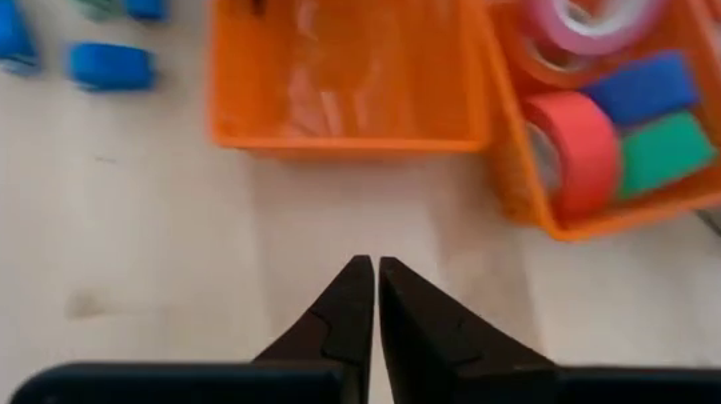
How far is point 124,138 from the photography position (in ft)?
0.73

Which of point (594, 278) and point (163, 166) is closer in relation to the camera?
point (163, 166)

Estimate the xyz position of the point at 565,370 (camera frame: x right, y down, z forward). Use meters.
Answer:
(0.018, 0.015, 0.039)

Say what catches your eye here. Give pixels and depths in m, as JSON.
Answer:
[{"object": "empty orange basket", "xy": [341, 58], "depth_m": 0.247}]

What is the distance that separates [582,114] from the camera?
193 millimetres

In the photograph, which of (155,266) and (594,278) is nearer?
(155,266)

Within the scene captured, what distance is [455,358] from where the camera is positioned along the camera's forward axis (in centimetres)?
6.1

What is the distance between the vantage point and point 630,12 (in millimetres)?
209

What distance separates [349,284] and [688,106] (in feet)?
0.67

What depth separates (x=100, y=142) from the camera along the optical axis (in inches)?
8.63

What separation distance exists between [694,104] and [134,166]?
28.5 centimetres

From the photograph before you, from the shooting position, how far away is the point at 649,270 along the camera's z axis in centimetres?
25.2

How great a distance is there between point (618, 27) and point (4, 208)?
12.38 inches

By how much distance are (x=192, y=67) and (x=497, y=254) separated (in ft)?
0.64

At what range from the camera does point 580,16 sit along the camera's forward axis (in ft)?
0.73

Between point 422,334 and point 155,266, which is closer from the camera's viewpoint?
point 422,334

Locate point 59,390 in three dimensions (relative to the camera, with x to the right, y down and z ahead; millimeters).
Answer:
(-23, 15, 32)

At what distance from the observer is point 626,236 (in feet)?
0.83
